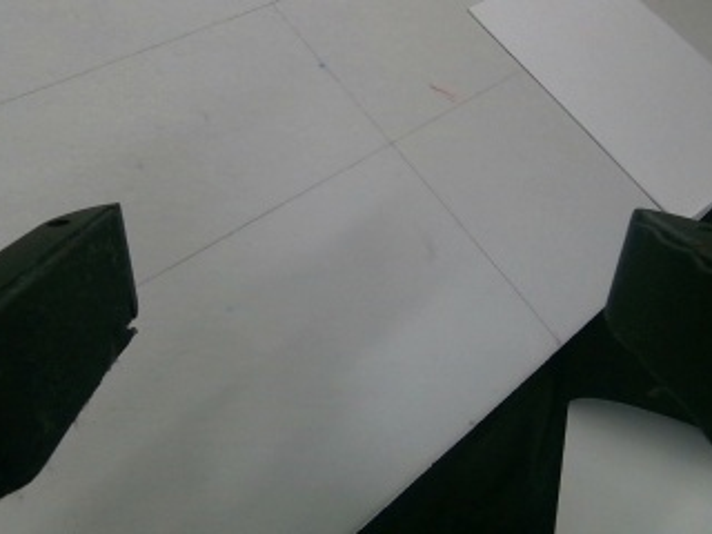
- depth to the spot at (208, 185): 18.1 cm
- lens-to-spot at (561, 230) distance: 20.9 cm
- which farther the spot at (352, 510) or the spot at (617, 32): the spot at (617, 32)
